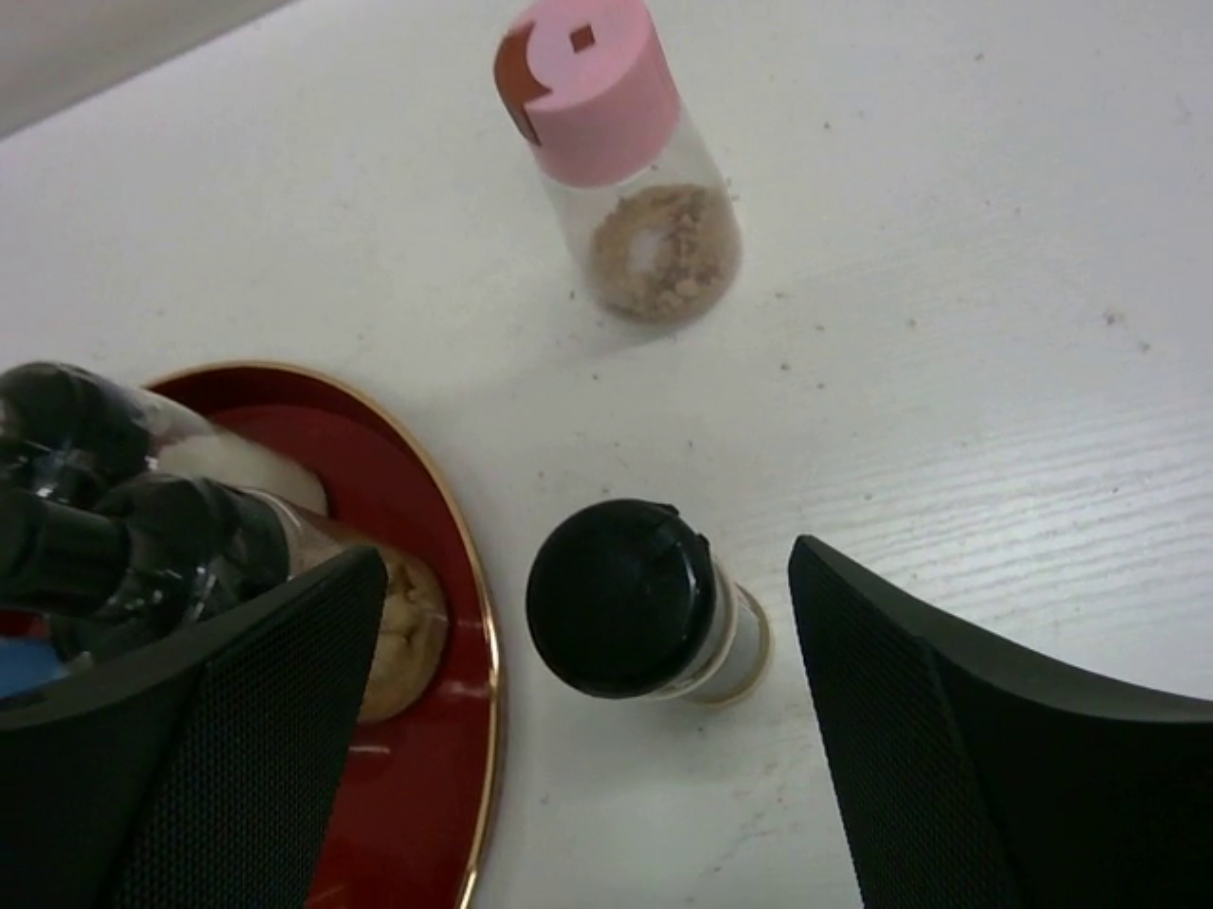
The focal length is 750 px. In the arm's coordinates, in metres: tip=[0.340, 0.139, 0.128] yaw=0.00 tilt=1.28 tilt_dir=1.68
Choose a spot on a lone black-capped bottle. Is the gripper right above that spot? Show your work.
Lone black-capped bottle: pixel (635, 606)
Going straight down, the gripper lands at: (593, 563)
Gap right in the picture: about 0.009 m
Gap up in the picture: about -0.010 m
Picture right, in the arm's axes = (cos(yaw), sin(yaw)) = (cos(0.00), sin(0.00)) = (1.000, 0.000)
Picture up, in the arm's axes = (-sin(yaw), cos(yaw)) = (0.000, 1.000)
Move = gap right * picture right + gap up * picture up = 0.009 * (1.000, 0.000) + (-0.010) * (0.000, 1.000) = (0.009, -0.010) m
Target = tip + move = (0.340, 0.139) + (0.009, -0.010) = (0.349, 0.129) m
Distance to move = sqrt(0.009^2 + (-0.010)^2) = 0.013 m
Lined up (within 0.02 m)? 0.013 < 0.02, so yes
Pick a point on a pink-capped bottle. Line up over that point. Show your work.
Pink-capped bottle: pixel (586, 86)
Going straight down, the gripper lands at: (593, 563)
Gap right in the picture: about 0.001 m
Gap up in the picture: about 0.128 m
Picture right, in the arm's axes = (cos(yaw), sin(yaw)) = (cos(0.00), sin(0.00)) = (1.000, 0.000)
Picture up, in the arm's axes = (-sin(yaw), cos(yaw)) = (0.000, 1.000)
Move = gap right * picture right + gap up * picture up = 0.001 * (1.000, 0.000) + 0.128 * (0.000, 1.000) = (0.001, 0.128) m
Target = tip + move = (0.340, 0.139) + (0.001, 0.128) = (0.341, 0.267) m
Distance to move = sqrt(0.001^2 + 0.128^2) = 0.128 m
Lined up before the move (within 0.02 m)? 0.128 >= 0.02, so no
